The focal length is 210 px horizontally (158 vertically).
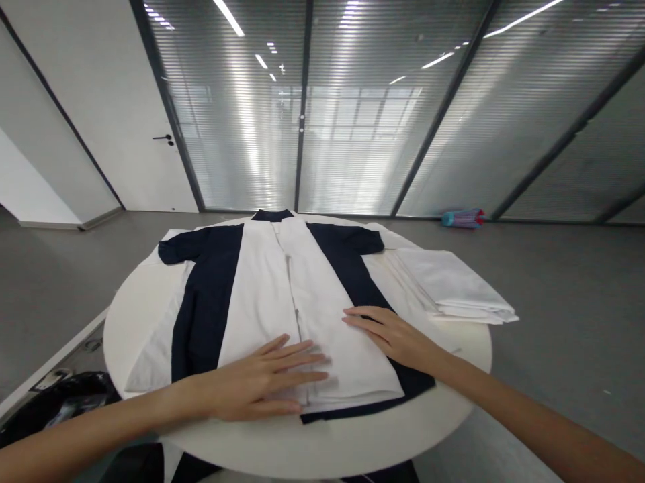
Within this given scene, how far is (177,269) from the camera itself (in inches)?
19.18

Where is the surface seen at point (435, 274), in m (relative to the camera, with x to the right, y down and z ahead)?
(0.223, 0.088, 0.477)

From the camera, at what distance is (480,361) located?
390 mm

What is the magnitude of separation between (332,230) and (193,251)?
1.454ft

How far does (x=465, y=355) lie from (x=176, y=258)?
663mm

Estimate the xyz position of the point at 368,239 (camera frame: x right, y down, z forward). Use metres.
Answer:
(0.137, -0.008, 0.699)

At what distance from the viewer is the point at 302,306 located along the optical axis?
0.415 meters

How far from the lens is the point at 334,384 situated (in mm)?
310

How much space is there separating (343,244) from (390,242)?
0.475 feet

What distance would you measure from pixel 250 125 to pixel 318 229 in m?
3.955

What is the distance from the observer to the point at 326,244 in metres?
0.677

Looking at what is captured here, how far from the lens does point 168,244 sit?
565mm

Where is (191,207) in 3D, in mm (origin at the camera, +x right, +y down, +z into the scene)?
(-1477, -515, 2185)

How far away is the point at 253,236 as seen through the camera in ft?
2.102

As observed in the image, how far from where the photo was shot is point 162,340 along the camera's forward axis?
1.080 feet

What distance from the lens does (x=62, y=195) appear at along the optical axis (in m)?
1.617
